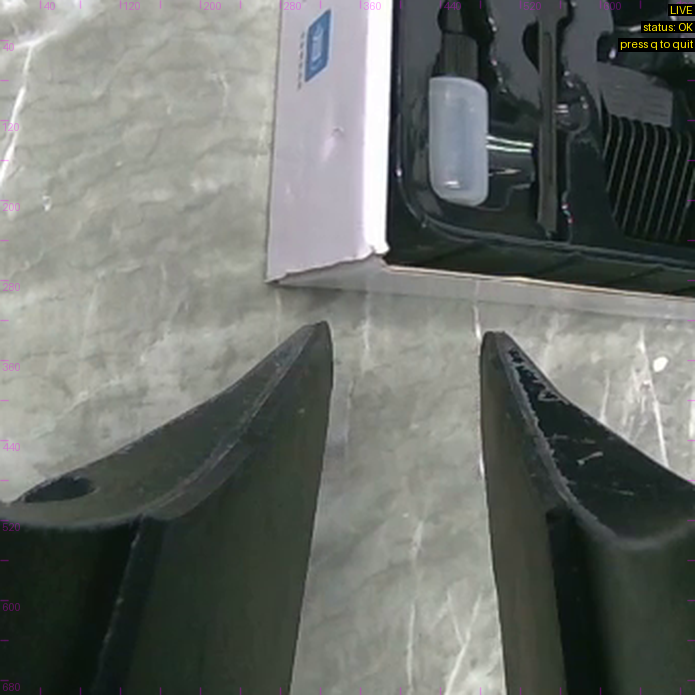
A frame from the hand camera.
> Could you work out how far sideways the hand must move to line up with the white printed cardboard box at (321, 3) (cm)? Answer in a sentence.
The side offset from the fingertips to the white printed cardboard box at (321, 3) works out to 2.5 cm left.
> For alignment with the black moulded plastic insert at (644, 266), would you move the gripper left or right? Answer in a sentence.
The black moulded plastic insert at (644, 266) is positioned to the gripper's right.
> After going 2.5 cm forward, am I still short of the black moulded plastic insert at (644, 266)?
Yep
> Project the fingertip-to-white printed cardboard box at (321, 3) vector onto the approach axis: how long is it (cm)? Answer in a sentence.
Depth-wise, along the approach, the white printed cardboard box at (321, 3) lies in front of the fingers by 10.0 cm.
